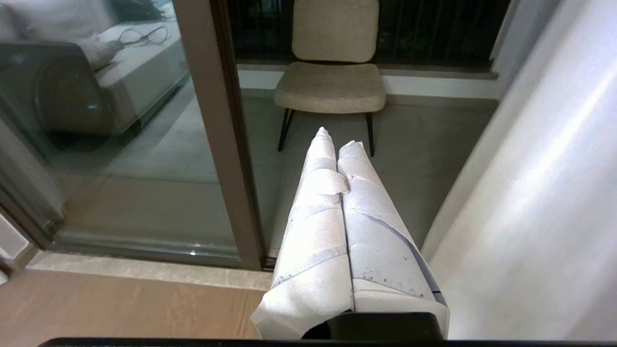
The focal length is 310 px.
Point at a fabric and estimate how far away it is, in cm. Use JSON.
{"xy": [318, 88], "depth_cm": 180.8}
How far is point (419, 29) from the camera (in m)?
2.155
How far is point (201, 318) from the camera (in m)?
1.201
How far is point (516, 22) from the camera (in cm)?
201.3
